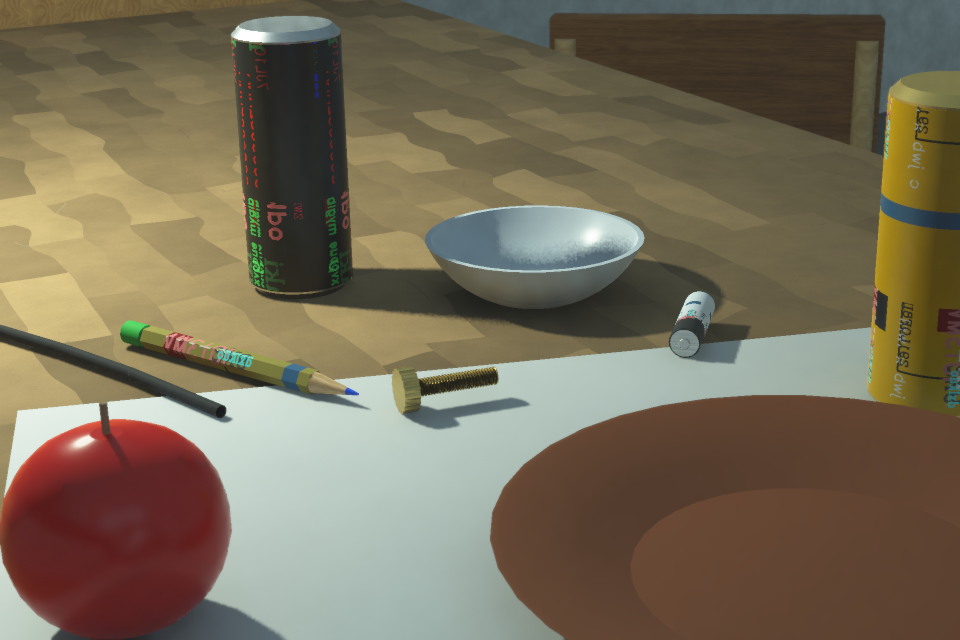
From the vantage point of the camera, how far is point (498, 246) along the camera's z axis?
82.7cm

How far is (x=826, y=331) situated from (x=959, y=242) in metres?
0.139

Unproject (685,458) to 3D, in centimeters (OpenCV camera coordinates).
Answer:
(7.6, 5.1, 58.5)

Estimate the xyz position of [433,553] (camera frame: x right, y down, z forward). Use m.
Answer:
(-0.016, 0.081, 0.545)

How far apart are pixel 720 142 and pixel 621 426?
0.516m

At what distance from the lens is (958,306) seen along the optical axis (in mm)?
615

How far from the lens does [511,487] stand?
1.785 ft

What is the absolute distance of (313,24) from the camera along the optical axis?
2.507 ft

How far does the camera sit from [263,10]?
5.267 ft

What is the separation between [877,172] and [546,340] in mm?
354

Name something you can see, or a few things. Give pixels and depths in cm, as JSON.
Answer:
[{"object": "battery", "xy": [692, 325], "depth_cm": 70.6}, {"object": "pencil", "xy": [231, 359], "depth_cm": 69.5}]

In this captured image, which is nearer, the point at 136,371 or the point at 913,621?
the point at 913,621

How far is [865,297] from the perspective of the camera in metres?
0.780

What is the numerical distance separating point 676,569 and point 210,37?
41.60 inches

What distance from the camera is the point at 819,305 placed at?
30.33 inches

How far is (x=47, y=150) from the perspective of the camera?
3.560 ft

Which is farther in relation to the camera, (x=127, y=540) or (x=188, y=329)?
(x=188, y=329)

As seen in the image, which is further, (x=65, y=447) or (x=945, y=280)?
(x=945, y=280)
